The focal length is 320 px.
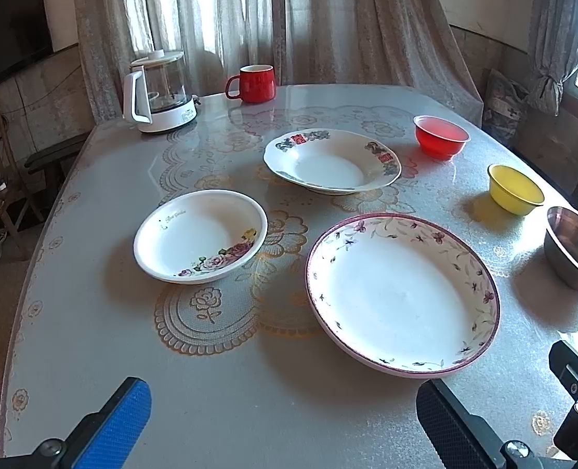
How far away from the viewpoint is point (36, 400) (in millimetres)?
211

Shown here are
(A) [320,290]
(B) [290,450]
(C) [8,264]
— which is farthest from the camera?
(C) [8,264]

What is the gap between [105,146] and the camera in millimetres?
614

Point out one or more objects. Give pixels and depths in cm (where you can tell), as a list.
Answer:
- small rose-printed plate (201,236): 37.3 cm
- red mug (253,82): 70.5 cm
- red bowl (440,136)
- wide-rimmed plate (332,162): 50.3 cm
- glass kettle (159,92)
- big pink-rimmed floral plate (403,294): 30.9 cm

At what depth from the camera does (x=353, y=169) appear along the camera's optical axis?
19.29 inches

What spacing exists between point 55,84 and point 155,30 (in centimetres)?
69.9

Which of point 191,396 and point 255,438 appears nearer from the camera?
point 255,438

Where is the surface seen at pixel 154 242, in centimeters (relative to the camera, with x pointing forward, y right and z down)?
(35.5, -15.8, 0.6)

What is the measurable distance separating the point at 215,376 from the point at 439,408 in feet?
0.69

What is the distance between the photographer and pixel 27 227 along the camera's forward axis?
1615mm

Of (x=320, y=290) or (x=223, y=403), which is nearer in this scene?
(x=223, y=403)

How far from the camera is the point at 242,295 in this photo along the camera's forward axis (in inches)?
12.34

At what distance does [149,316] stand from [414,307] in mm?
267

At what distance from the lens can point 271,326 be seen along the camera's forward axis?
0.29 metres

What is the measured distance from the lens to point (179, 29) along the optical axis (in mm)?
1460

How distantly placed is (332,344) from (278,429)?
3.62 inches

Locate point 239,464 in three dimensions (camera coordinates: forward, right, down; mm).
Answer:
(192, -37, 170)

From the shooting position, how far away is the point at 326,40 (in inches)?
64.77
